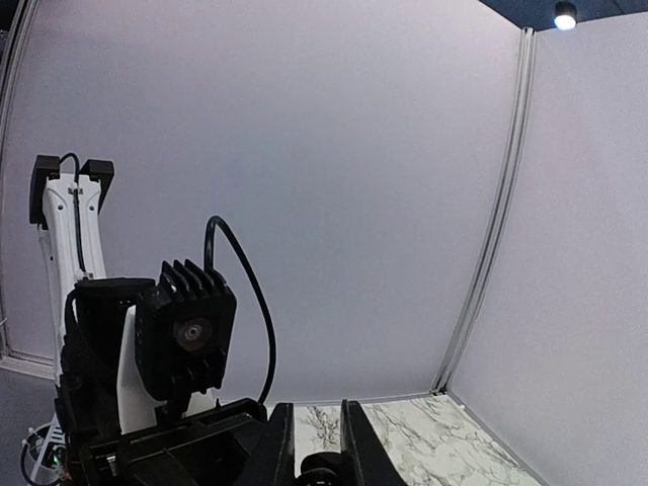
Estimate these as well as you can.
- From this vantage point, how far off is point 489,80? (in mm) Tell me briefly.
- Seen from the camera, point 489,80 lies at a depth of 672 millimetres.
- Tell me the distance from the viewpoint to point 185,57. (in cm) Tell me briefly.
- The depth of point 185,57 is 48.6 centimetres.
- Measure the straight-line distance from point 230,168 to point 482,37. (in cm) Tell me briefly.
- Straight-line distance, point 230,168 to point 482,37: 62.9 centimetres.
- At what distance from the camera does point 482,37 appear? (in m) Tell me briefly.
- From the lens, point 482,37 is about 0.640 metres away.
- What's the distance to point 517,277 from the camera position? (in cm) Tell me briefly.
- Along the camera's viewing axis, point 517,277 is 68.8 centimetres out.
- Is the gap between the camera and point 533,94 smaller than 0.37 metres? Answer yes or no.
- no
